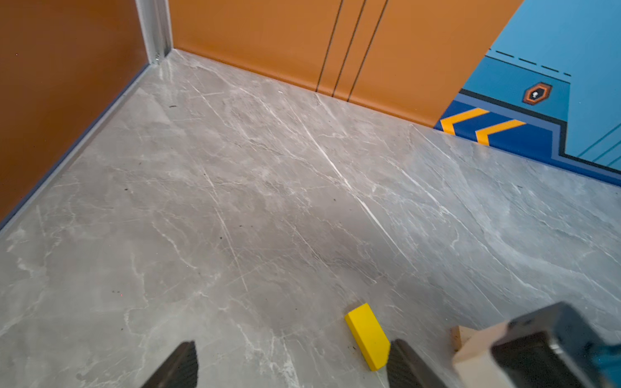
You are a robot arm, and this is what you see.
From the lens, the surface at (23, 39) is about three hundred one millimetres away.
The distance of the surface at (105, 279) from the surface at (84, 249) is about forty-five millimetres.
Looking at the surface at (52, 103) and the surface at (515, 218), the one further back is the surface at (515, 218).
When the surface at (105, 279) and the surface at (146, 24) are compared by distance to the camera, the closer is the surface at (105, 279).
The direct distance between the surface at (321, 80) and the surface at (23, 39) works out to four hundred seventy millimetres.
From the lens, the surface at (321, 80) is about six hundred eleven millimetres away.
The surface at (84, 249) sits three hundred eight millimetres from the camera.
The estimated distance from the surface at (52, 103) to the surface at (146, 24) is two hundred sixty-one millimetres.
